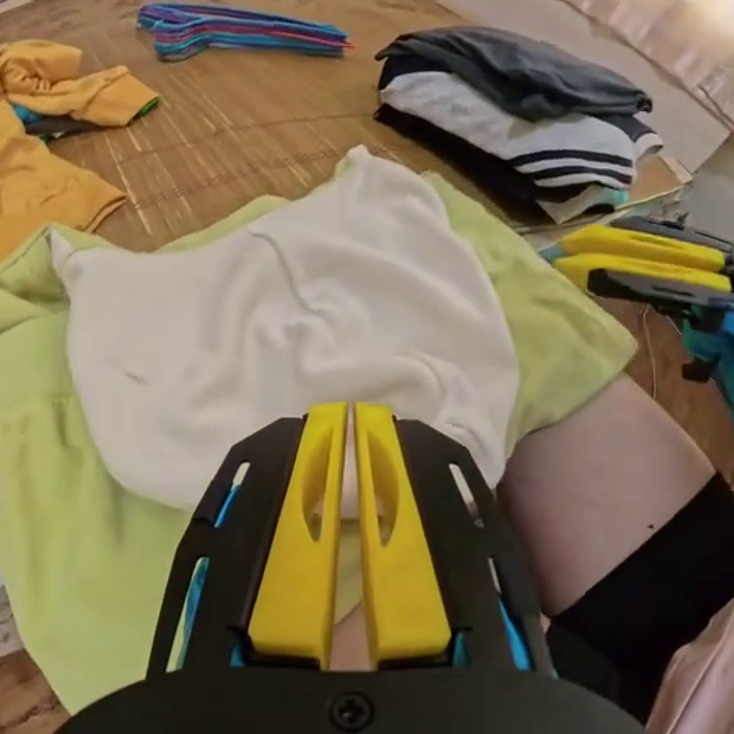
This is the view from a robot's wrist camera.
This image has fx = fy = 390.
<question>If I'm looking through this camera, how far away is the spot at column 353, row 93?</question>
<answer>54.6 cm</answer>
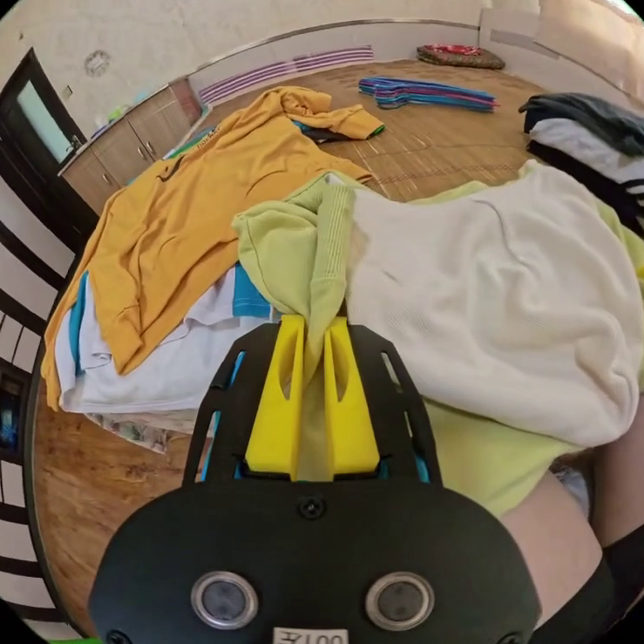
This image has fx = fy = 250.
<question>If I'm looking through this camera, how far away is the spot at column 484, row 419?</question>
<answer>12.5 cm</answer>
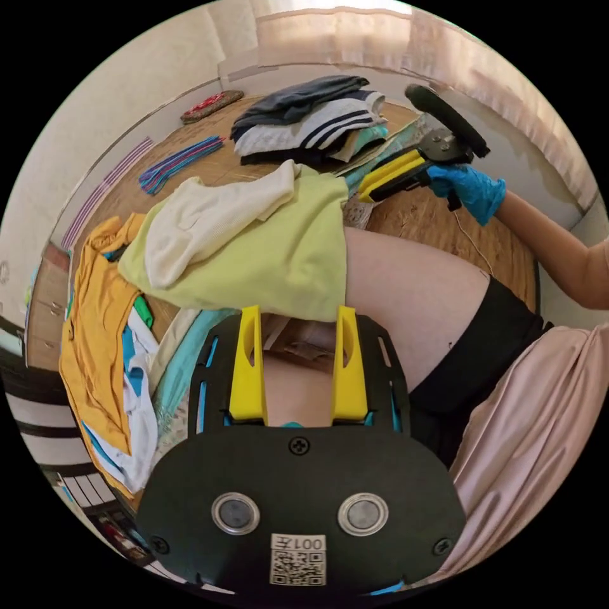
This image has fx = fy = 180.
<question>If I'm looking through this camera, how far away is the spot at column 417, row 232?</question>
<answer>86.5 cm</answer>
